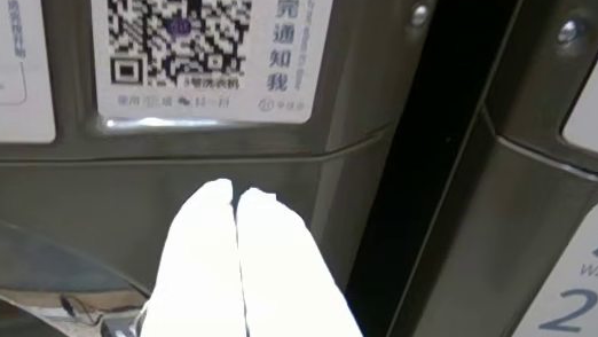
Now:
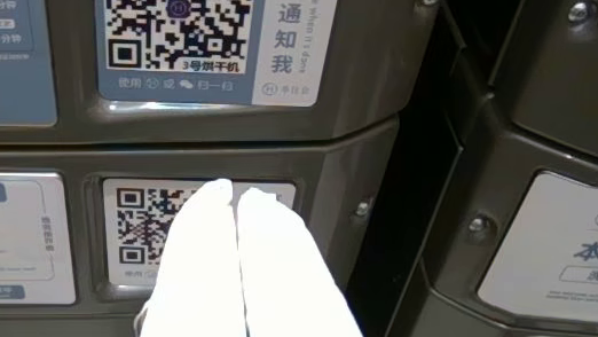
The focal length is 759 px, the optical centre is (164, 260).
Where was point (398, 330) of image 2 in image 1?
[451, 205]
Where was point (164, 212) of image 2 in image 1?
[168, 0]
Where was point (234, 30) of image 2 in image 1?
out of view
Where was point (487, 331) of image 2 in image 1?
[570, 187]
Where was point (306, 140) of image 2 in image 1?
out of view
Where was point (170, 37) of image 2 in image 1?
out of view
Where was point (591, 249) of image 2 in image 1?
out of view
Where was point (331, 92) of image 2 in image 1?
out of view
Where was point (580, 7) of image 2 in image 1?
out of view
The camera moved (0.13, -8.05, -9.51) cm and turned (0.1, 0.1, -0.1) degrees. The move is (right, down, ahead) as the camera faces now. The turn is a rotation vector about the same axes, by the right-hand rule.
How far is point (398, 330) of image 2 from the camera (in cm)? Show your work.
In image 1: (451, 205)
Lens distortion: small
With the camera's turn undone = (451, 205) rotated by (-0.1, -0.1, 0.1) degrees = (450, 207)
Shift in y = 207 - 330 = -123 px
Pixels from centre = 207 - 260 = -53 px
Depth = (focal length * move down - pixels from centre * move ahead) / shift = (759 * (-8.05) - (-53) * (-9.51)) / (-123) = (-6109.95 - 504.03) / (-123) = -6613.98 / (-123) = 53.8 cm
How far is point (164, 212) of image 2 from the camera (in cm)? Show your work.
In image 1: (168, 0)
Lens distortion: small
With the camera's turn undone = (168, 0) rotated by (-0.1, -0.1, 0.1) degrees = (167, 1)
Shift in y = 1 - 212 = -211 px
Pixels from centre = 1 - 260 = -259 px
Depth = (focal length * move down - pixels from centre * move ahead) / shift = (759 * (-8.05) - (-259) * (-9.51)) / (-211) = (-6109.95 - 2463.09) / (-211) = -8573.04 / (-211) = 40.6 cm
